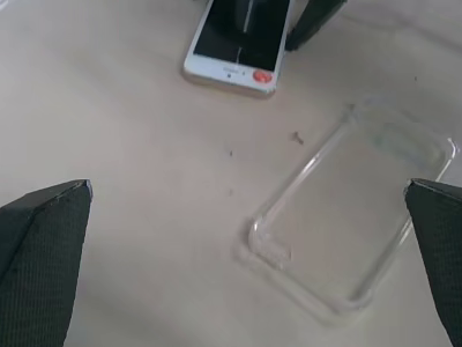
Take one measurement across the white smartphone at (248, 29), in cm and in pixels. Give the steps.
Actual size ≈ 5.4 cm
Edges: (201, 19), (286, 37)
Size in pixels = √((286 − 201)² + (37 − 19)²) = 87 px
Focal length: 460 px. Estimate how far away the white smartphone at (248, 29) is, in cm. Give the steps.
Depth = focal length × actual size ÷ size in pixels = 460 × 5.4 ÷ 87 = 28.6 cm
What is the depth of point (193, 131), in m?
0.242
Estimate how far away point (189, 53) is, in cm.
27.0
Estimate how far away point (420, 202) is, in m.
0.095
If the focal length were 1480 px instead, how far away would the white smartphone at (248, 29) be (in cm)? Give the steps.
Depth = focal length × actual size ÷ size in pixels = 1480 × 5.4 ÷ 87 = 91.9 cm
